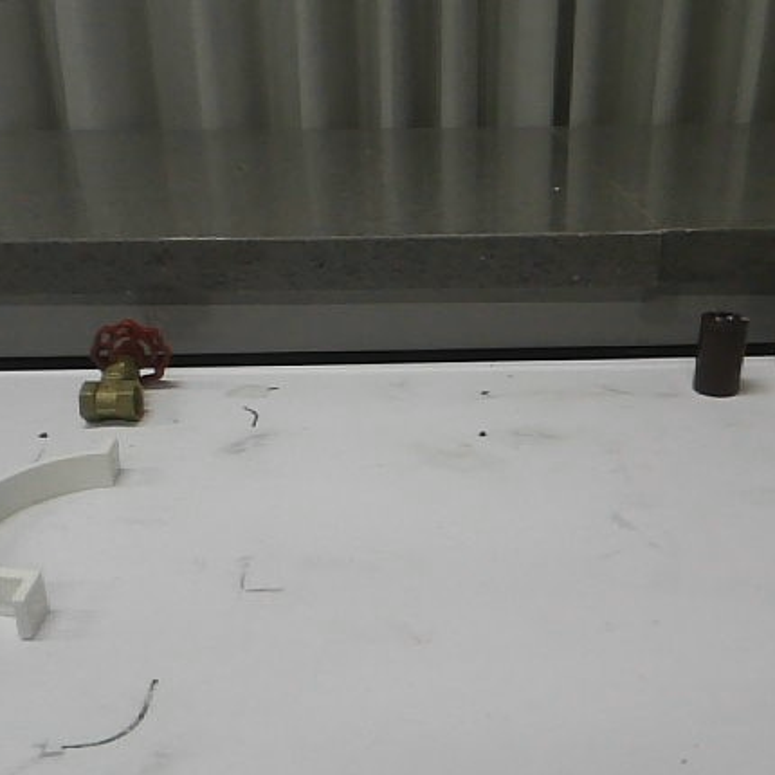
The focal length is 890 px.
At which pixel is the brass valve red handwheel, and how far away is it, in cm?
(128, 352), 60.0 cm
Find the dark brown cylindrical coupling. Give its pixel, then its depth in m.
(720, 336), 0.576 m
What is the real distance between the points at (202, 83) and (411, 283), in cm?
74.4
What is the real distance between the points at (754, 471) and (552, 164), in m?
0.85
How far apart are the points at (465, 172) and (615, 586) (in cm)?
94.1
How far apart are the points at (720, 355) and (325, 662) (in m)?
0.35
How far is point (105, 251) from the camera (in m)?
0.62
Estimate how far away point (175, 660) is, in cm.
36.0
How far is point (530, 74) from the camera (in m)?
1.19
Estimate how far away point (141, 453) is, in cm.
52.9
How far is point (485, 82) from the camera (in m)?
1.26
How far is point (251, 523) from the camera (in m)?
0.46
